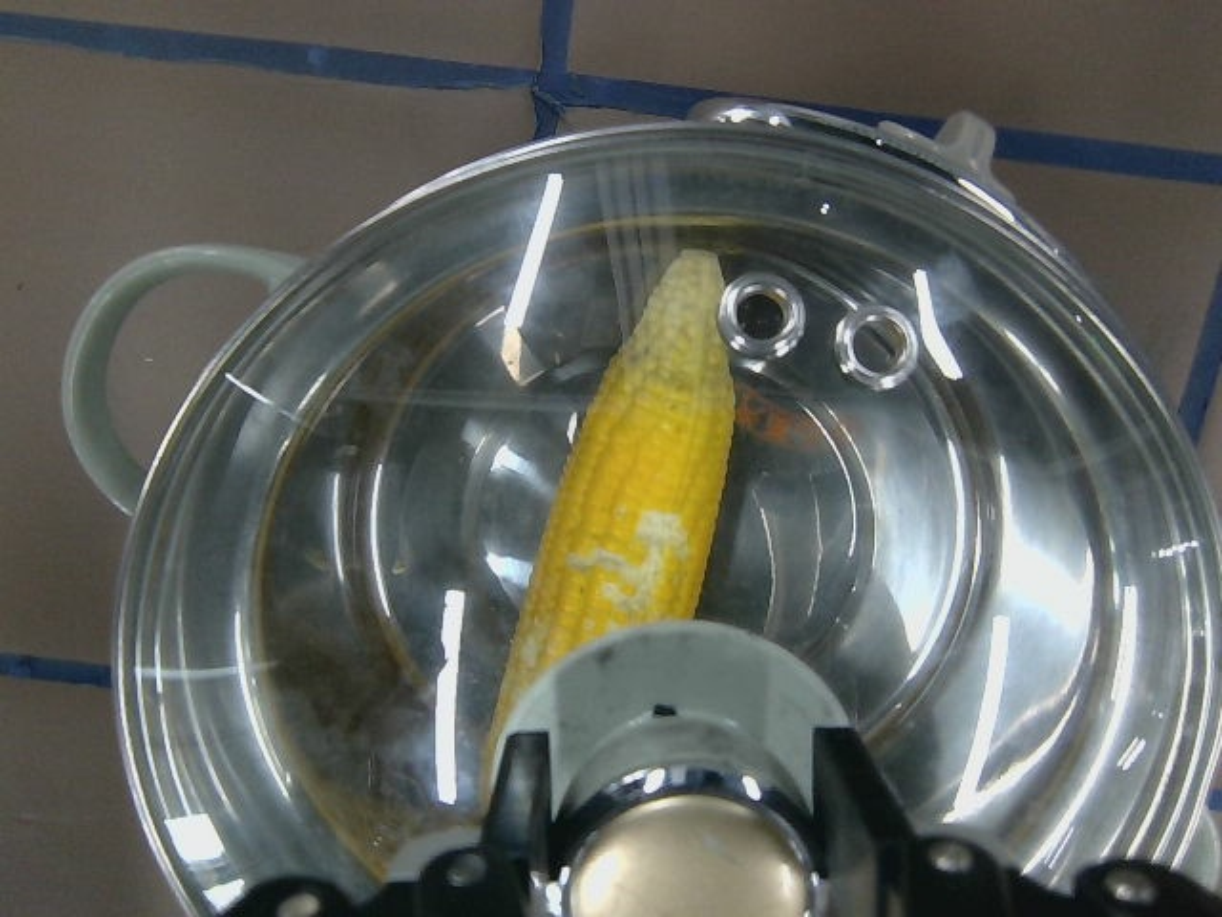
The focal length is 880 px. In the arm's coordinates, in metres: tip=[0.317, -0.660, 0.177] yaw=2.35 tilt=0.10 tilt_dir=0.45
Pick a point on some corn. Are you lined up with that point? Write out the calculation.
Corn: at (621, 558)
Where the gripper would land: (682, 784)
Gap right in the image ≈ -0.013 m
Gap up in the image ≈ 0.017 m
Image right, in the arm's axes = (cos(yaw), sin(yaw)) = (cos(2.35), sin(2.35)) = (-0.703, 0.711)
Image up, in the arm's axes = (-sin(yaw), cos(yaw)) = (-0.711, -0.703)
Move = gap right × image right + gap up × image up = -0.013 × (-0.703, 0.711) + 0.017 × (-0.711, -0.703) = (-0.003, -0.021) m
New position = tip + move = (0.317, -0.660) + (-0.003, -0.021) = (0.314, -0.681) m
Distance to move = √((-0.003)² + (-0.021)²) = 0.021 m
Lined up (within 0.02 m)? 0.021 ≥ 0.02, so no
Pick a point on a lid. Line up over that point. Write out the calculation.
Lid: at (965, 520)
Where the gripper would land: (682, 784)
Gap right in the image ≈ 0.086 m
Gap up in the image ≈ 0.020 m
Image right, in the arm's axes = (cos(yaw), sin(yaw)) = (cos(2.35), sin(2.35)) = (-0.703, 0.711)
Image up, in the arm's axes = (-sin(yaw), cos(yaw)) = (-0.711, -0.703)
Move = gap right × image right + gap up × image up = 0.086 × (-0.703, 0.711) + 0.020 × (-0.711, -0.703) = (-0.075, 0.047) m
New position = tip + move = (0.317, -0.660) + (-0.075, 0.047) = (0.242, -0.613) m
Distance to move = √((-0.075)² + 0.047²) = 0.089 m
Lined up already (within 0.02 m)? 0.089 ≥ 0.02, so no
